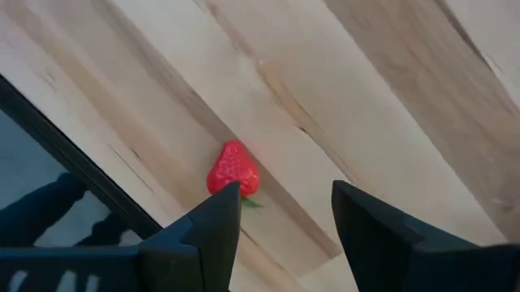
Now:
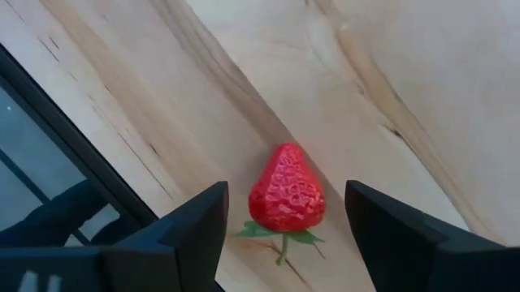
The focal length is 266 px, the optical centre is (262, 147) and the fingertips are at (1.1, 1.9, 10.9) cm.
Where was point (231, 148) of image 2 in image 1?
[193, 148]
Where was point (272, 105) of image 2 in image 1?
[220, 115]
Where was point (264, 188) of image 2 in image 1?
[215, 170]
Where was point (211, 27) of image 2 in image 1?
[172, 63]
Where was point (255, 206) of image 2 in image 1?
[209, 181]
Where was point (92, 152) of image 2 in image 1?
[86, 161]
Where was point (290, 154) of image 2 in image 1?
[233, 147]
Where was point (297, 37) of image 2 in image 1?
[231, 69]
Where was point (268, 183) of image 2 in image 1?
[218, 167]
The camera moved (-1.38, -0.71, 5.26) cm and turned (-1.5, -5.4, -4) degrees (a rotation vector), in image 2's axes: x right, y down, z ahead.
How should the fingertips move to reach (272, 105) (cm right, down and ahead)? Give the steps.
Same point in image 1: (220, 115)
Lens distortion: small
Corrected for the turn = (220, 115) rotated by (1.5, 5.4, 4) degrees = (248, 106)
Parallax in x = 248 − 272 = -24 px
Pixels from centre = 248 − 262 = -14 px
Depth = (focal length × move right − pixels from centre × move ahead) / parallax = (266 × (-1.38) − (-14) × 5.26) / (-24) = (-367.08 − (-73.64)) / (-24) = -293.44 / (-24) = 12.2 cm
Right of the camera = (x − centre x) × depth / focal length = (272 − 262) × 12.2 / 266 = 0.5 cm
Down from the camera = (y − centre y) × depth / focal length = (105 − 147) × 12.2 / 266 = -1.9 cm
Offset = (right, down, depth) − fingertips = (0.5, -1.9, 12.2) − (1.1, 1.9, 10.9) = (-0.6, -3.8, 1.3) cm
Between the fingers? no
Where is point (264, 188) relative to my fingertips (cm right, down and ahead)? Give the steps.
Same point in image 1: (215, 170)
Lens distortion: small
Corrected for the turn = (215, 170) rotated by (1.5, 5.4, 4) degrees = (239, 160)
Parallax in y = 160 − 188 = -28 px
Pixels from centre = 160 − 147 = 13 px
Depth = (focal length × move down − pixels from centre × move ahead) / parallax = (266 × (-0.71) − 13 × 5.26) / (-28) = (-188.86 − 68.38) / (-28) = -257.24 / (-28) = 9.2 cm
Right of the camera = (x − centre x) × depth / focal length = (264 − 262) × 9.2 / 266 = 0.1 cm
Down from the camera = (y − centre y) × depth / focal length = (188 − 147) × 9.2 / 266 = 1.4 cm
Offset = (right, down, depth) − fingertips = (0.1, 1.4, 9.2) − (1.1, 1.9, 10.9) = (-1.0, -0.5, -1.7) cm
Between the fingers? maybe
